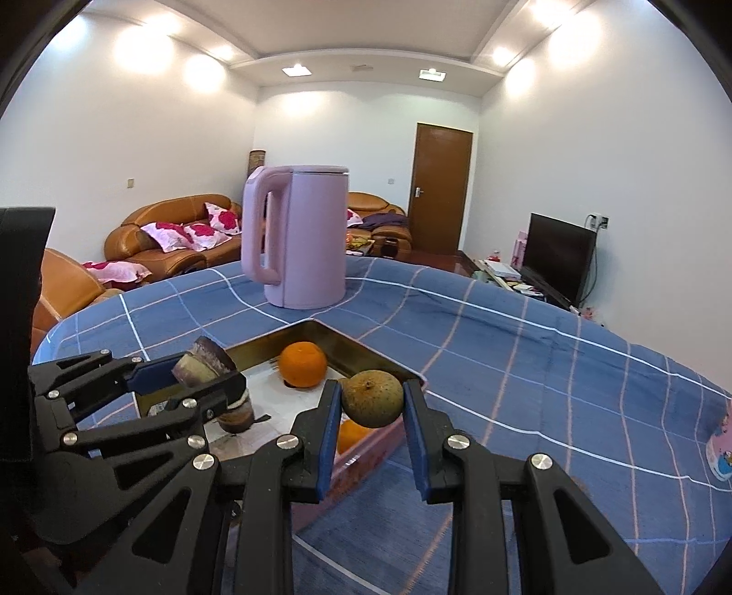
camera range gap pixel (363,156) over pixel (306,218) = 3.40 m
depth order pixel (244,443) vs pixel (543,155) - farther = pixel (543,155)
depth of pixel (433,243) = 4.25 m
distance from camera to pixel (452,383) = 0.29 m
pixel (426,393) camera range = 0.27 m
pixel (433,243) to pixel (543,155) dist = 2.55 m
